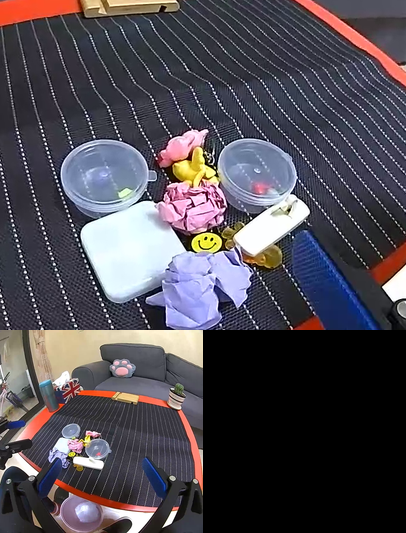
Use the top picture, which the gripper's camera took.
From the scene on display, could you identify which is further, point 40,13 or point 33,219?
point 40,13

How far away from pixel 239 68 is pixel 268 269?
233 mm

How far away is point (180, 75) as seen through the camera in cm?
36.9

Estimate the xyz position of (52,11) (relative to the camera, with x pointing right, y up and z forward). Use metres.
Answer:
(-0.197, 0.204, 0.426)

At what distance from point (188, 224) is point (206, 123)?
4.86 inches

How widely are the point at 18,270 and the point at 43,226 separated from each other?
3.7 centimetres

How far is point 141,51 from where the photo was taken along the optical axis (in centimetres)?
38.8

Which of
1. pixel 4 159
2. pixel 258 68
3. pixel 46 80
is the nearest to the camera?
pixel 4 159

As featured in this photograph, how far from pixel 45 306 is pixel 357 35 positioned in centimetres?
55.1

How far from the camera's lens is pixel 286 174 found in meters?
0.276

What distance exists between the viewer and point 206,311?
182mm

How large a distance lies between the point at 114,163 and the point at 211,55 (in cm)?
21.2

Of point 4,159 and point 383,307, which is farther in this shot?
point 4,159

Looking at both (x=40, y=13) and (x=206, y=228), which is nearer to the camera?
(x=206, y=228)

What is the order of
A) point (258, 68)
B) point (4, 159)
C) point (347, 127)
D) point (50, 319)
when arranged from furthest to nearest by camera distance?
1. point (258, 68)
2. point (347, 127)
3. point (4, 159)
4. point (50, 319)

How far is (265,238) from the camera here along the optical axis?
0.238m

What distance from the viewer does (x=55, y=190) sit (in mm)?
253

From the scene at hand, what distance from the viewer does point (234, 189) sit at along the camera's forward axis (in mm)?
257

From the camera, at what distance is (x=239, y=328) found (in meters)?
0.214

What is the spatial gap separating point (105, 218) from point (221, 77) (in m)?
0.210

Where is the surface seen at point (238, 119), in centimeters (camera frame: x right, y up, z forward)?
(3.4, 4.2, 33.9)

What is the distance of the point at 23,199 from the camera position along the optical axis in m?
0.242

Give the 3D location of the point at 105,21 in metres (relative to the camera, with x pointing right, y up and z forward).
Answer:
(-0.118, 0.180, 0.422)
